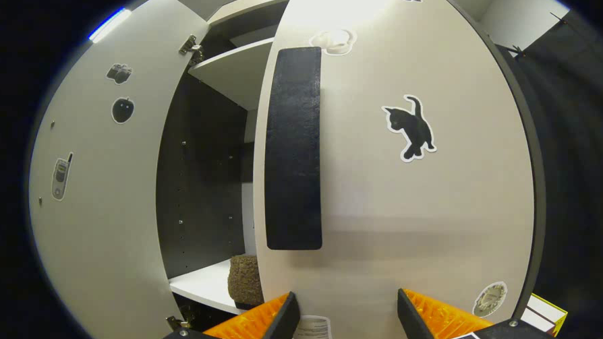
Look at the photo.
The surface at column 169, row 121 is at a depth of thirty-four centimetres.
The depth at the surface at column 316, row 100 is twelve centimetres.
From the surface at column 191, row 244 to the surface at column 349, row 321 it is thirty-six centimetres.
The estimated distance from the surface at column 169, row 121 to the surface at column 251, row 58 is twenty-one centimetres.
The camera's distance to the surface at column 349, row 321 comes out to thirteen centimetres.
